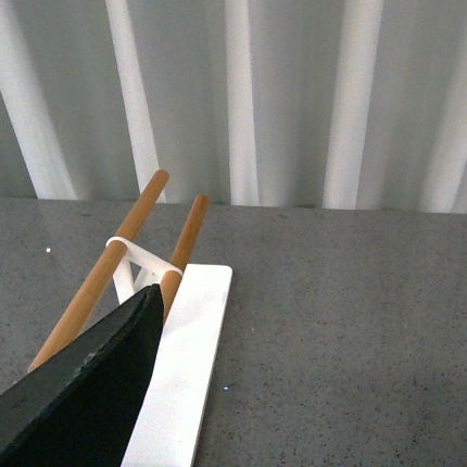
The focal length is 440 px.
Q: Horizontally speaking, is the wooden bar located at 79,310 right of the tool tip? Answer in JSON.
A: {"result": false}
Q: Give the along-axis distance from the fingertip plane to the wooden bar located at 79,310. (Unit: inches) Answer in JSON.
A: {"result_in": 5.1}
